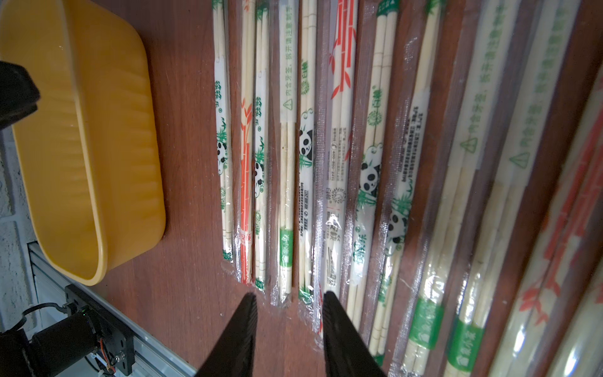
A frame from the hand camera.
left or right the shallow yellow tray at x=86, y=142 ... Left
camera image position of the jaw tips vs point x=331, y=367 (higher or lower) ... Higher
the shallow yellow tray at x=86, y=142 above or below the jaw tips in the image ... Above
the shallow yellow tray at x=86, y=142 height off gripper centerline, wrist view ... Up: 4.7 cm
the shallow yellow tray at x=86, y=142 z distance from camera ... 15.2 cm
